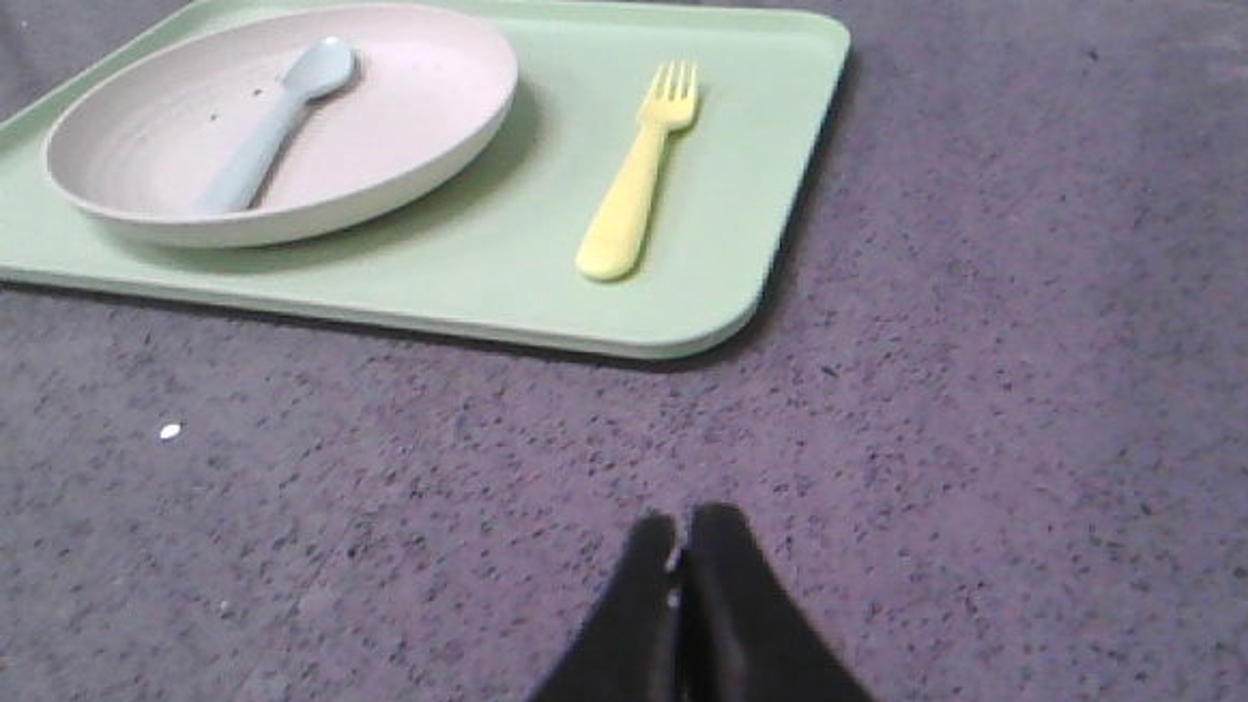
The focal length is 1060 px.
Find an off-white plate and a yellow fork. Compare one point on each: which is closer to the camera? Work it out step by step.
Off-white plate: at (140, 144), depth: about 47.3 cm
Yellow fork: at (613, 241), depth: about 39.0 cm
Depths: 39.0 < 47.3
Closer: yellow fork
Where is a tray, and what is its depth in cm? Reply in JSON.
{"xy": [469, 260], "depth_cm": 39.8}
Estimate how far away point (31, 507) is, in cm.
31.4
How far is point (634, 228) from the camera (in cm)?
39.7
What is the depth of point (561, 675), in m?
0.08
